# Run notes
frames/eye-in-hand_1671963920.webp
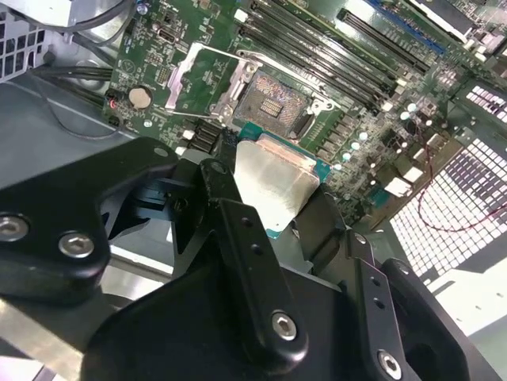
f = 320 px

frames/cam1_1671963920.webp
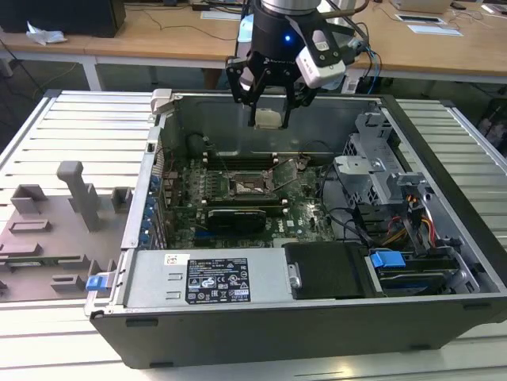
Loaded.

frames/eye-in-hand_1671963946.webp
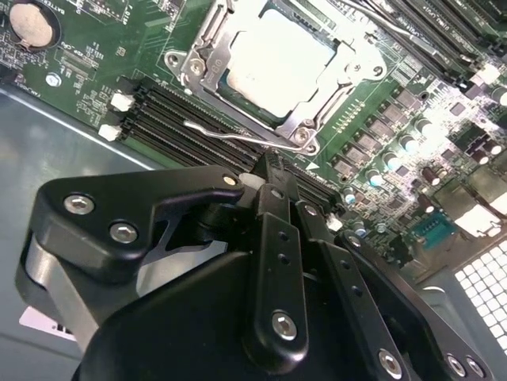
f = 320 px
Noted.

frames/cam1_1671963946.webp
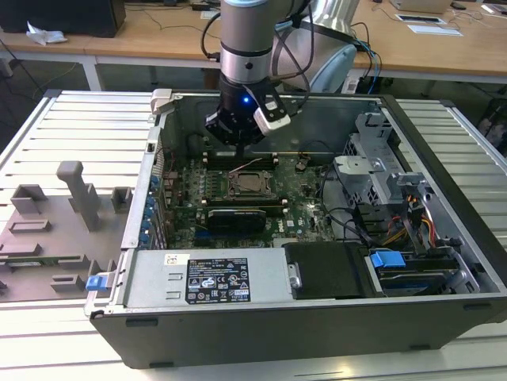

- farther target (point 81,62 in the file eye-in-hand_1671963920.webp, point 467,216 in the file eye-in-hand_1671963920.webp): point 81,62 in the file eye-in-hand_1671963920.webp
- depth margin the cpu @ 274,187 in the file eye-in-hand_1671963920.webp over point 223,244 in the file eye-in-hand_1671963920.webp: 67 millimeters
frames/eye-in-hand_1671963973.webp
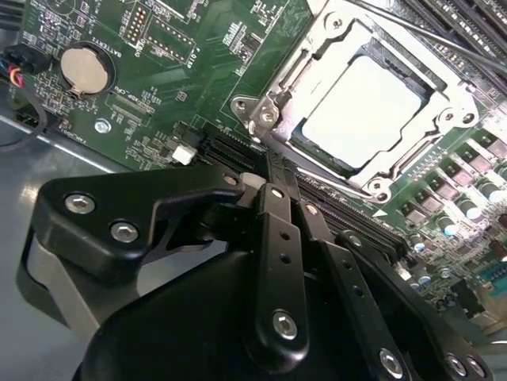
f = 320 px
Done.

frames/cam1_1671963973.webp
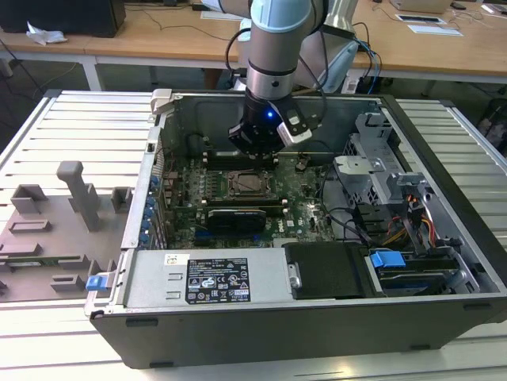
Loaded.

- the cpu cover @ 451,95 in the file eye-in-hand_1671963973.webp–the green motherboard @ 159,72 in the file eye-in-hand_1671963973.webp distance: 133 millimeters
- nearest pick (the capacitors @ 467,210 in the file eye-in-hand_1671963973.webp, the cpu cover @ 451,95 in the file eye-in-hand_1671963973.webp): the cpu cover
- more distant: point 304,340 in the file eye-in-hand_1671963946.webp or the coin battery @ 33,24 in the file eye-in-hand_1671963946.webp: the coin battery @ 33,24 in the file eye-in-hand_1671963946.webp
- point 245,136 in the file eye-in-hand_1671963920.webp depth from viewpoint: 136 millimeters
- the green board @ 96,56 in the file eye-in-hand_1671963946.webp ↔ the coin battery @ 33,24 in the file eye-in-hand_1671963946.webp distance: 30 millimeters
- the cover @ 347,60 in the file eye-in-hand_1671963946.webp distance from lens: 159 millimeters
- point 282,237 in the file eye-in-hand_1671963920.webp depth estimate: 322 millimeters
